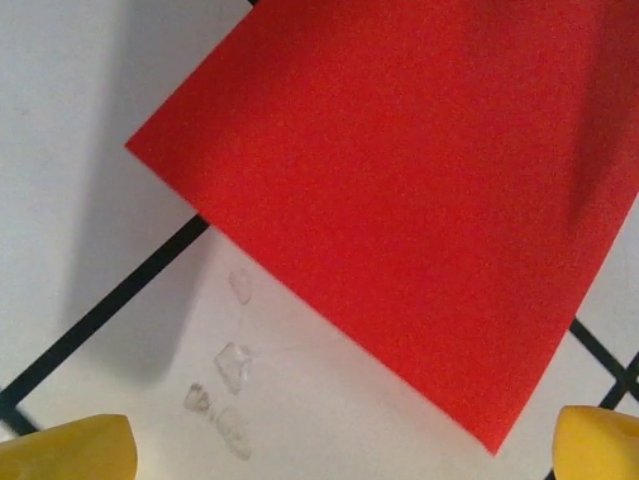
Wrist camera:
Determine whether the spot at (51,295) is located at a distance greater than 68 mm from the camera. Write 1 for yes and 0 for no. 1
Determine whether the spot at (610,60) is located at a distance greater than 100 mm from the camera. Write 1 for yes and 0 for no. 1
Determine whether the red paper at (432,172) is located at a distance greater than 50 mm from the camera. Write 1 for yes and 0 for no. 1
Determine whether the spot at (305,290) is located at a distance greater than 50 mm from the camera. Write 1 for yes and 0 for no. 1
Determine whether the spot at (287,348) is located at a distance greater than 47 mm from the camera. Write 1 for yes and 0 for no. 1
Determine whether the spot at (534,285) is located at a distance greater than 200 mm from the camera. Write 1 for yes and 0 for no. 0
